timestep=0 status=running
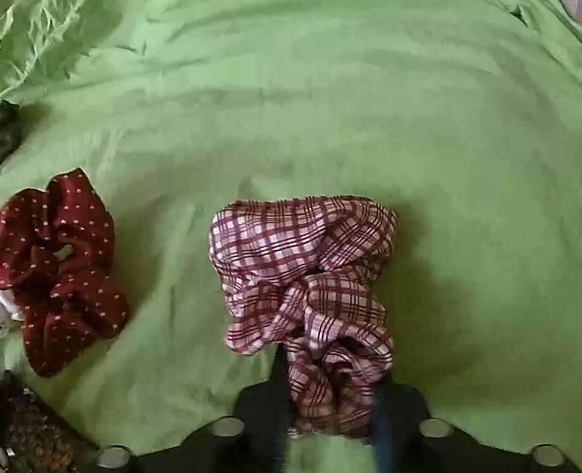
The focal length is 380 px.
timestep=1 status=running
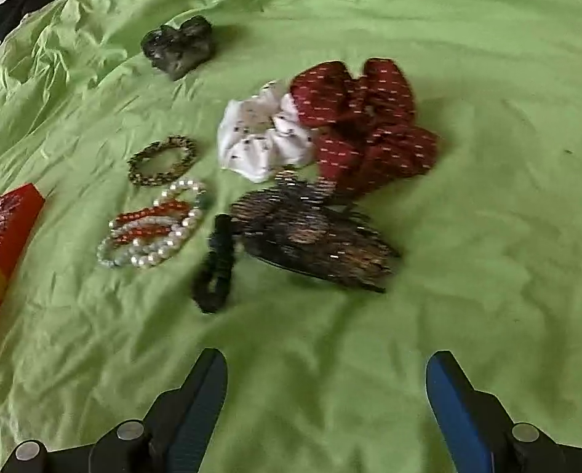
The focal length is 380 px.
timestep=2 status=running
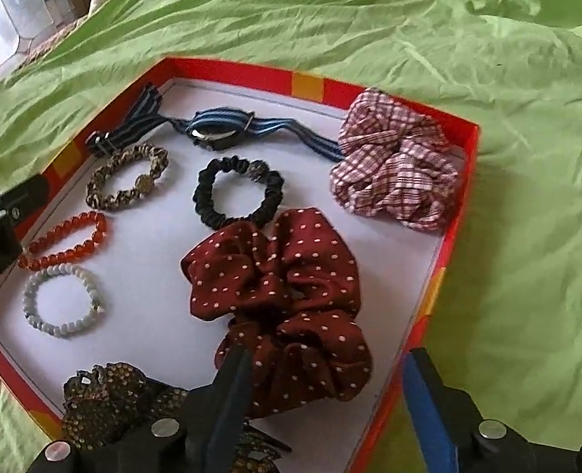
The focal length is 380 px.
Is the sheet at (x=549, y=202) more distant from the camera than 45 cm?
No.
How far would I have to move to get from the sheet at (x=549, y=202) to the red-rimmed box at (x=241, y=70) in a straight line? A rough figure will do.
About 24 cm.
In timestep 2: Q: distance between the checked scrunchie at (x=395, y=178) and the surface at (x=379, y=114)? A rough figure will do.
About 5 cm.
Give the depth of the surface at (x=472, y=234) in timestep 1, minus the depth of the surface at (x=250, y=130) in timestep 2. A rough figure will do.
-7 cm.
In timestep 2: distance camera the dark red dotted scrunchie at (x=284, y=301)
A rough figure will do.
About 16 cm.
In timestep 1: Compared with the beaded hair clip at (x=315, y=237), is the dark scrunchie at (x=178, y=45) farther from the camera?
Yes.
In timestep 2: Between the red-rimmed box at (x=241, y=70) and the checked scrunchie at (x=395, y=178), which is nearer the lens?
The checked scrunchie.
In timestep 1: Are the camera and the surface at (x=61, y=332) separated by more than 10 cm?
Yes.
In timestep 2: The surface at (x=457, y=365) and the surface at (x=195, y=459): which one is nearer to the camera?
The surface at (x=195, y=459).
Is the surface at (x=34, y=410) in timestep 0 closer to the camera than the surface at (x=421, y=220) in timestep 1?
Yes.
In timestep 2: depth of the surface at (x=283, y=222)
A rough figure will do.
About 18 cm.
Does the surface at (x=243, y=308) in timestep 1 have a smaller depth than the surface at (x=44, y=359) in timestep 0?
No.
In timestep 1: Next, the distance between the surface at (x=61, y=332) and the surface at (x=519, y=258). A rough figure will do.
About 31 cm.
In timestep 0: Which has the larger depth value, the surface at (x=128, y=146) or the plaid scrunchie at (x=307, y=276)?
The surface at (x=128, y=146).
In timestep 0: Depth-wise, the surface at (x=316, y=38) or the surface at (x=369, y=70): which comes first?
The surface at (x=369, y=70).
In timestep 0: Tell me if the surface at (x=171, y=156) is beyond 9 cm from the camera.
Yes.
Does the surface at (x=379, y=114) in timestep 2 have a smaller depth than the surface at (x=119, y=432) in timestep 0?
No.
